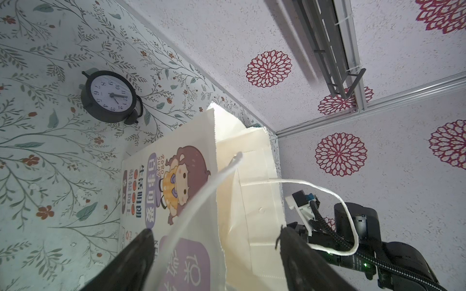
In the wrist-mounted camera's picture, how far above or below the tool's aim does the black alarm clock appear? Measure in cm. Leave out the unit. Count up as positive. 2.2
How far back from the lens is the black alarm clock? Measure in cm. Leave out the unit. 31.6
How far left or right should I steer the arm to line up with the black alarm clock? Measure in cm. Leave out the unit. Positive means right. -20.9
